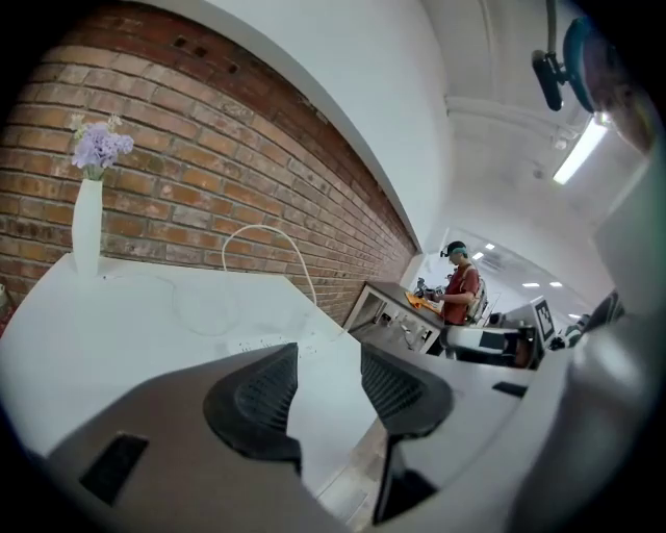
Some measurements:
est. distance the surface at (298, 173) to the surface at (470, 211): 3224mm
est. distance the surface at (432, 173) to the surface at (300, 310): 1793mm
est. distance the surface at (223, 175) to the surface at (216, 325): 427mm
